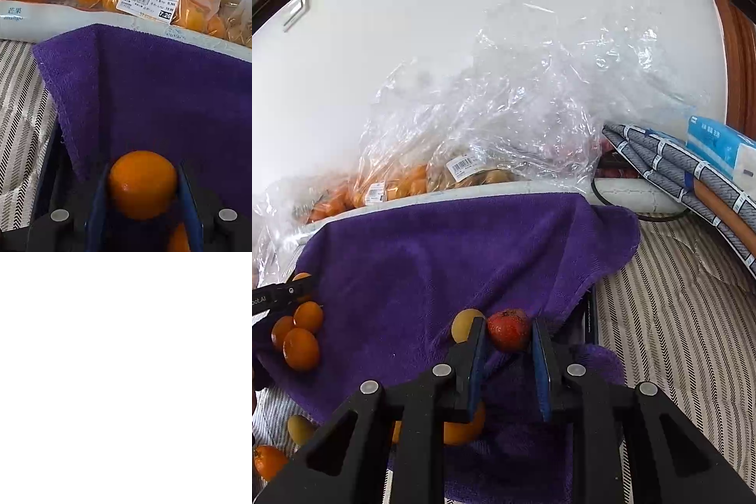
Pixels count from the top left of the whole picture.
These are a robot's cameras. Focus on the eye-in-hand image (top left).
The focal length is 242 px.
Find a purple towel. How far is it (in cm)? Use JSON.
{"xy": [224, 117], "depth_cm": 18.2}
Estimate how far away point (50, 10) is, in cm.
17.0
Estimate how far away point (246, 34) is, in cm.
23.8
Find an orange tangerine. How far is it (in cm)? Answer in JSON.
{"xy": [143, 182], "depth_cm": 10.2}
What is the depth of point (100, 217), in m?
0.09
